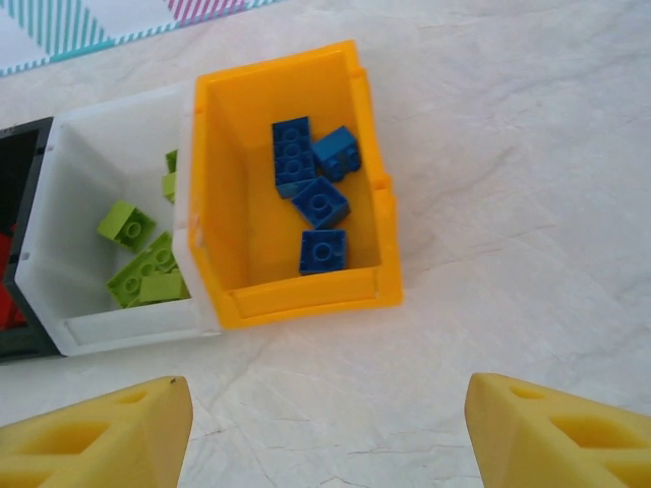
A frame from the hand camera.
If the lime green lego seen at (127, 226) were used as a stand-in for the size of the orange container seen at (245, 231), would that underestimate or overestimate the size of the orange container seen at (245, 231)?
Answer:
underestimate
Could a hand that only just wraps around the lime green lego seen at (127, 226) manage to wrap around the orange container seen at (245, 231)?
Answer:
no
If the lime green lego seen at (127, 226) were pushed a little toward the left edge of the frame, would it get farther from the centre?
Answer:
yes
